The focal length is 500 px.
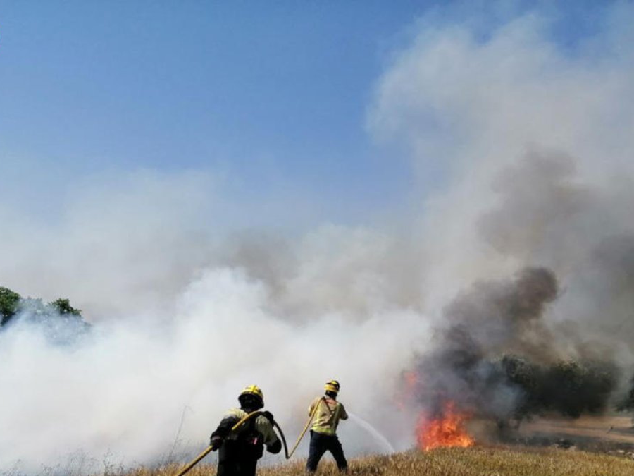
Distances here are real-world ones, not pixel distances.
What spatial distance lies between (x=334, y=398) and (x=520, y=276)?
2638 centimetres

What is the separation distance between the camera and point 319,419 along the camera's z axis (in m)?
11.2

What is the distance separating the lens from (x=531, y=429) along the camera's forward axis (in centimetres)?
4048

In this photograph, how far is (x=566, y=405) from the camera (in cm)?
4351

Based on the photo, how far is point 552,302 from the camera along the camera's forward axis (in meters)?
36.8

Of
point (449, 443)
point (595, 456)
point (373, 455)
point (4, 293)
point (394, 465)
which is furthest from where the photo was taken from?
point (4, 293)

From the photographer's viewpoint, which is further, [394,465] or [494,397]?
[494,397]

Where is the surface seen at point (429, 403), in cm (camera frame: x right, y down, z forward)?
(614, 903, 2784)

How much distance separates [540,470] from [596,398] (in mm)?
33824

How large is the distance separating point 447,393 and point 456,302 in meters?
6.65

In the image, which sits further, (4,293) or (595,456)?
(4,293)

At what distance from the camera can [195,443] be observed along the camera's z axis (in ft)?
77.5

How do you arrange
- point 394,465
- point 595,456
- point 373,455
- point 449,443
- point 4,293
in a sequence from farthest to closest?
point 4,293, point 449,443, point 595,456, point 373,455, point 394,465

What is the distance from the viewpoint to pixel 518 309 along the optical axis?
33357 millimetres

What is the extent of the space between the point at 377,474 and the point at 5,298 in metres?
36.1

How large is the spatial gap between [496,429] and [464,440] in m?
6.10

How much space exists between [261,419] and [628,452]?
2933cm

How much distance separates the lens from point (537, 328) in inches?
1452

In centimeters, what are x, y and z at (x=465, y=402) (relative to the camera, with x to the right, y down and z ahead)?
(826, 915, 2841)

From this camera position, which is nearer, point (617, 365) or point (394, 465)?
point (394, 465)

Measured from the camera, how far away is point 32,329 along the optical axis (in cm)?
3527

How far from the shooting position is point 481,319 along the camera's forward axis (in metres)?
31.9

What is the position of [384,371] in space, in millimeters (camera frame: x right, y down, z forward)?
(3967, 7829, 29651)
